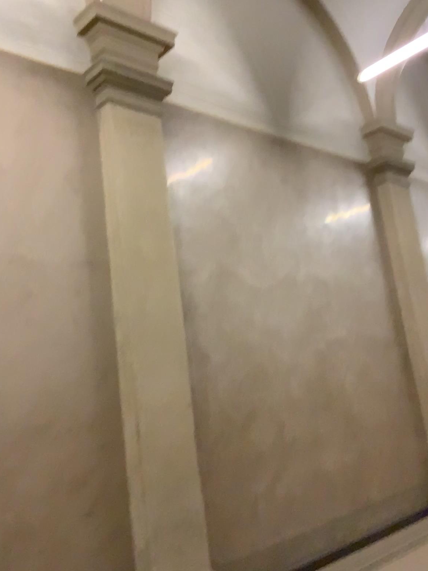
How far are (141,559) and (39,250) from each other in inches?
88.6

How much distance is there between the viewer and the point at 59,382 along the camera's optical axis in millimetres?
4081

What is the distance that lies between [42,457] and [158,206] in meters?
2.08

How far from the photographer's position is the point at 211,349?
5029 millimetres

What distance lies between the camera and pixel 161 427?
4.38 m

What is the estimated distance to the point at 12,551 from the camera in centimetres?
363

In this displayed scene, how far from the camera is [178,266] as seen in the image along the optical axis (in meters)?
4.82

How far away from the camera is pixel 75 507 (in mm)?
3974

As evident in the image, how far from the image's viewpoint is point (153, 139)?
191 inches

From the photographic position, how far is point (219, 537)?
15.7 ft

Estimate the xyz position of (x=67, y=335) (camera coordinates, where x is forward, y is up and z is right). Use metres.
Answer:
(4.20, -0.36, -1.05)

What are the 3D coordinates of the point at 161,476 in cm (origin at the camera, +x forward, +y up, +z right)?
(429, -137, -38)

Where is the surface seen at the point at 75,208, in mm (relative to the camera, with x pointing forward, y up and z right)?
(4484, 591, -1065)

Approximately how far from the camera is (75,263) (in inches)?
172

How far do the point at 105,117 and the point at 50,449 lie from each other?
2576 mm

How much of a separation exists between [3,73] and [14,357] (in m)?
2.09
